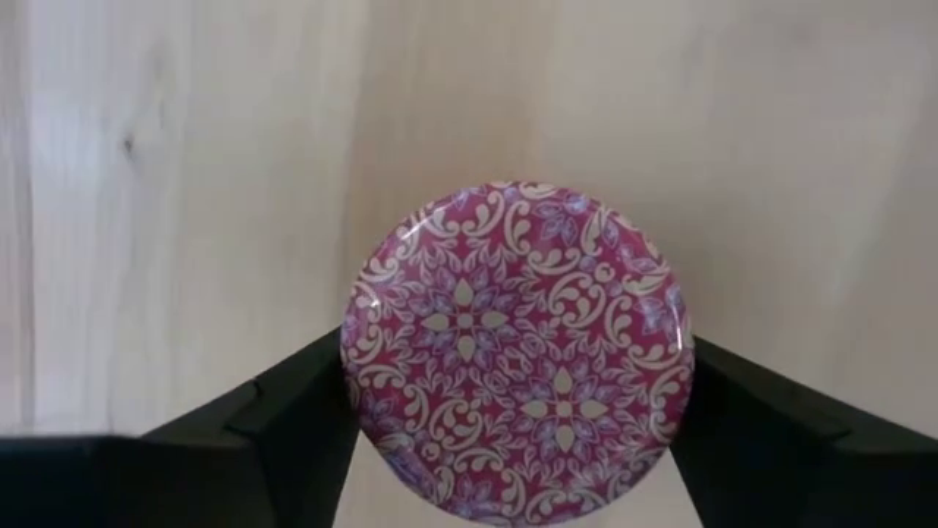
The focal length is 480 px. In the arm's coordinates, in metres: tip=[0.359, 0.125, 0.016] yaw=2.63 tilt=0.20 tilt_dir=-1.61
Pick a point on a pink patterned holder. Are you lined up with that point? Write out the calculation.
Pink patterned holder: pixel (519, 345)
Going straight down, the gripper lands at: (512, 343)
Error right in the picture: about 0.001 m
Error up in the picture: about 0.011 m
Picture right, in the arm's axes = (cos(yaw), sin(yaw)) = (cos(2.63), sin(2.63)) = (-0.872, 0.490)
Picture up, in the arm's axes = (-sin(yaw), cos(yaw)) = (-0.490, -0.872)
Move = error right * picture right + error up * picture up = 0.001 * (-0.872, 0.490) + 0.011 * (-0.490, -0.872) = (-0.006, -0.009) m
New position = tip + move = (0.359, 0.125) + (-0.006, -0.009) = (0.353, 0.116) m
Distance to move = sqrt((-0.006)^2 + (-0.009)^2) = 0.011 m
Lined up (within 0.02 m)? 0.011 < 0.02, so yes
